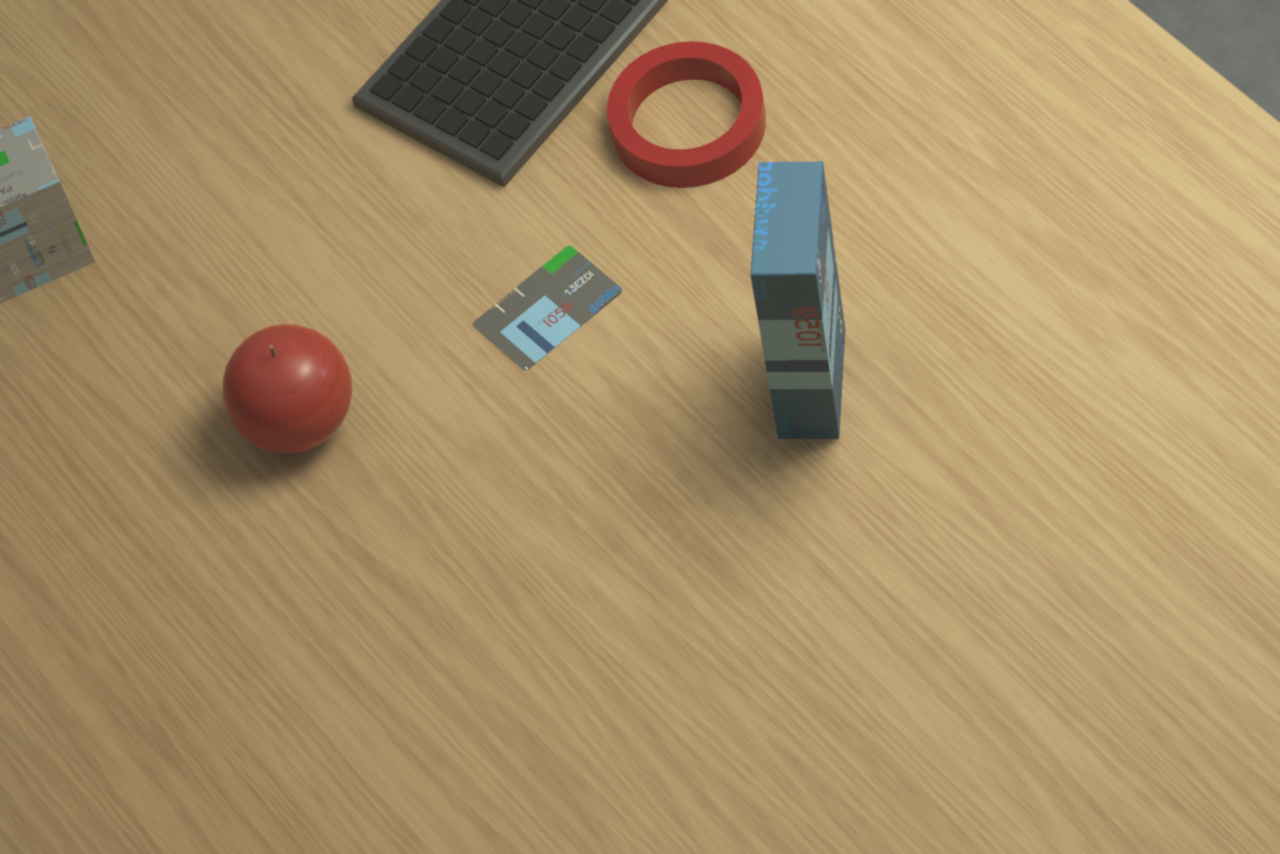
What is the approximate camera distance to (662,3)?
235.1 centimetres

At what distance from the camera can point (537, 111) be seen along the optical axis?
2300 mm

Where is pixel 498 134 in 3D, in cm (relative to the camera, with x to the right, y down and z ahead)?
(-9.4, -19.4, 229.4)

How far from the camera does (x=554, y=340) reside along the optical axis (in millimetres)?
2219

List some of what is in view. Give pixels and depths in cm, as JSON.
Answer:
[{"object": "card", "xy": [547, 307], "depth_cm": 223.3}, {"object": "box", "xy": [798, 299], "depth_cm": 202.5}]

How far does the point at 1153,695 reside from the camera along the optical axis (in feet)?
6.664

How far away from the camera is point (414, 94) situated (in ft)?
7.614

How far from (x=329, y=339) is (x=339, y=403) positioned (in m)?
0.046

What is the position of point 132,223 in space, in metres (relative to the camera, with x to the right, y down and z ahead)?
(-0.339, -0.136, 2.313)

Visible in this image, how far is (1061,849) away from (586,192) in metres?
0.567

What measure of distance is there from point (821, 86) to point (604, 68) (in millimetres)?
147

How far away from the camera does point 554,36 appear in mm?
2333

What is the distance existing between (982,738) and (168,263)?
646 mm

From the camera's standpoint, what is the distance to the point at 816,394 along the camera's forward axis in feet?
6.926

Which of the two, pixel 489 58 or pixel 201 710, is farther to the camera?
pixel 489 58

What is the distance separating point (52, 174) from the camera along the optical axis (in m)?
2.226
